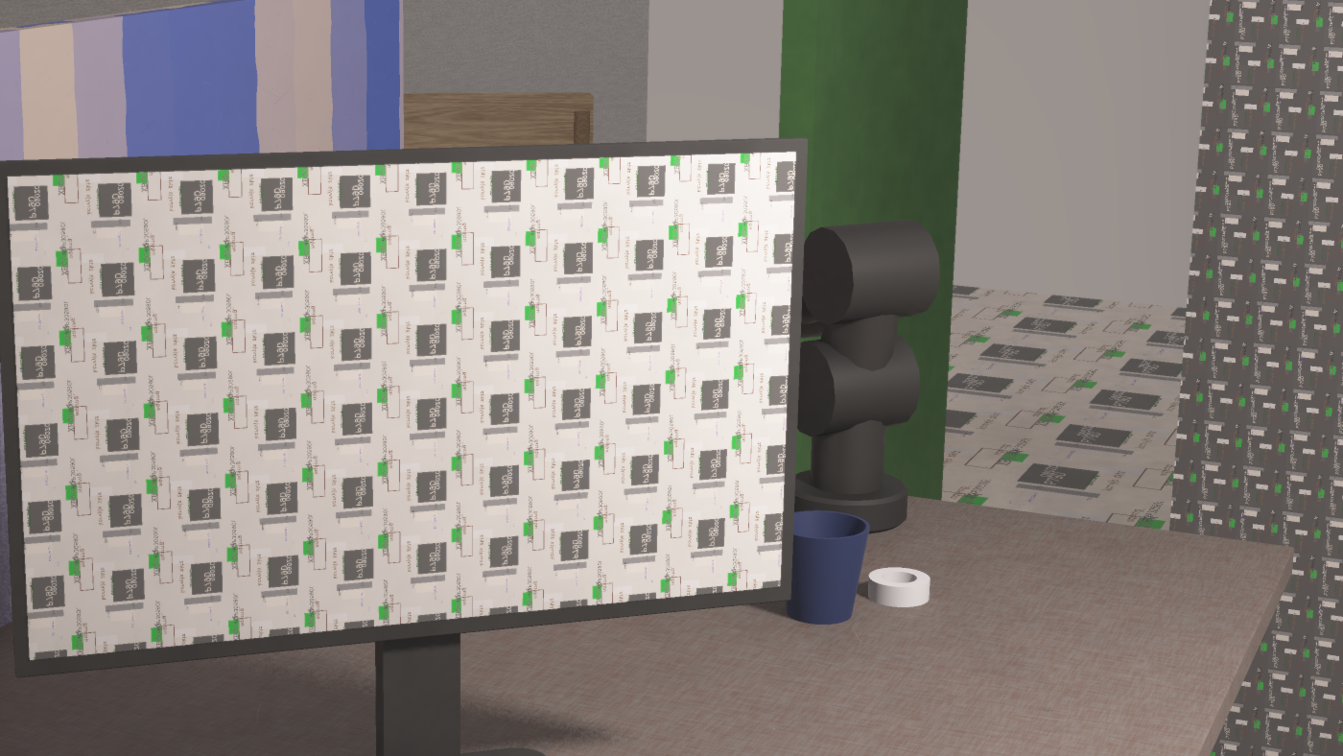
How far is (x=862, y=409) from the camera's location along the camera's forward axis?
90.69 inches

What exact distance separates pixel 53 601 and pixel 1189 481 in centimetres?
208.3

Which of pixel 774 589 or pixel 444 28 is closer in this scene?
pixel 774 589

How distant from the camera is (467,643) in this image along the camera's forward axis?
2003 millimetres

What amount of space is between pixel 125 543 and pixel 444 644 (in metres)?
0.237

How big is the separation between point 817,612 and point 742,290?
1.659ft

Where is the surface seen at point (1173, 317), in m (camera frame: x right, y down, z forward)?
(1.369, -0.166, 6.406)

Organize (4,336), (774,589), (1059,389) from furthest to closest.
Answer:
1. (1059,389)
2. (774,589)
3. (4,336)

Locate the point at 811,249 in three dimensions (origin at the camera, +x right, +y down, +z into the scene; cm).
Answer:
(13.6, -12.5, 228.9)

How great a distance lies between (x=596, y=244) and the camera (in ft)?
5.237

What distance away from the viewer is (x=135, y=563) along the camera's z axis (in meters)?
1.540

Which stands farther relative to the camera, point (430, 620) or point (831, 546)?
point (831, 546)

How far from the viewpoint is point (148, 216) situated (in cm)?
148.9

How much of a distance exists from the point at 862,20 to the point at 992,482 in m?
1.642

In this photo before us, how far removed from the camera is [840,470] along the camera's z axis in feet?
7.646

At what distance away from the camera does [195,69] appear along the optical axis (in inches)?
86.57

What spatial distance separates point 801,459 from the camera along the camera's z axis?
3352 mm

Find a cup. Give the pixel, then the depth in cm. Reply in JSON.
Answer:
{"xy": [826, 566], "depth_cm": 204.6}
